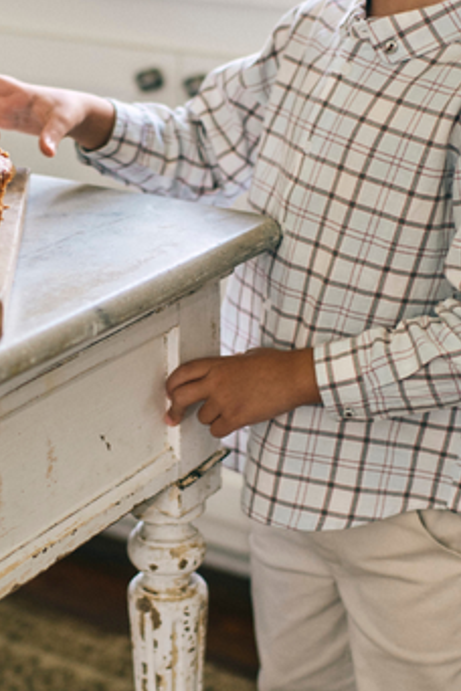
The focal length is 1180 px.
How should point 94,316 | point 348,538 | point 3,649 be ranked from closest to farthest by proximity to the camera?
1. point 94,316
2. point 348,538
3. point 3,649

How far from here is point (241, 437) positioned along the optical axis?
1154 millimetres

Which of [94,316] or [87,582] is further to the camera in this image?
[87,582]

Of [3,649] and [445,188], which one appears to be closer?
[445,188]

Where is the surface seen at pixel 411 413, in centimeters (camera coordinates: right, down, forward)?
(15, 6, 100)

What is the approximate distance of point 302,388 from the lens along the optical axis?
0.93m

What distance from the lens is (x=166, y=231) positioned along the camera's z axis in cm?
85

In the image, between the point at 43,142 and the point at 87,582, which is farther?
the point at 87,582

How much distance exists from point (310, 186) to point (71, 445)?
33 cm

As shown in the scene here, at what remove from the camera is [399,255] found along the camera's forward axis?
962mm

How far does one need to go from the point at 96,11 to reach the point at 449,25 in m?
0.95

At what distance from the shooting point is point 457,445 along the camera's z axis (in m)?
1.02

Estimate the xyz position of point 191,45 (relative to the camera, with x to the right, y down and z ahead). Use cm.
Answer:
(-6, -44, 169)

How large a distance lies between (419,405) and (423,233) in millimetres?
141

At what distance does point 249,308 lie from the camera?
3.60 ft

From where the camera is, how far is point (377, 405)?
0.92 meters

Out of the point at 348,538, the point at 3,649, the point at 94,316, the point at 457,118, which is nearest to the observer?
the point at 94,316

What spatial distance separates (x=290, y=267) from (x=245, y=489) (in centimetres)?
21

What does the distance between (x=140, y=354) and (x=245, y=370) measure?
0.11 metres

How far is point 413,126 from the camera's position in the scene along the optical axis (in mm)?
936

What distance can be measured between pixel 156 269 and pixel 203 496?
261mm

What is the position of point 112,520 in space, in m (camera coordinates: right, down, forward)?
(-0.09, 0.13, 0.86)

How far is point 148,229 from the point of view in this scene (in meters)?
0.85
